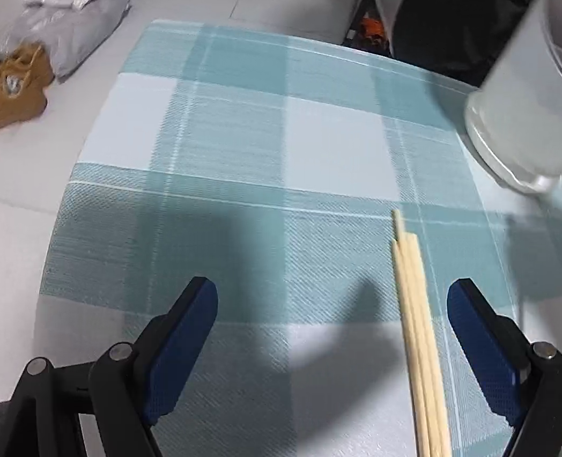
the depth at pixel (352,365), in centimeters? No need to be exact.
approx. 14 cm
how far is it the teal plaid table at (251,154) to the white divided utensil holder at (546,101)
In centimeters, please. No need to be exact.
approx. 19 cm
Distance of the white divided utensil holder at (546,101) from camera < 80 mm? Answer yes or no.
no
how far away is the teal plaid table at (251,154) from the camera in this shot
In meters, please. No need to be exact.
approx. 0.18 m
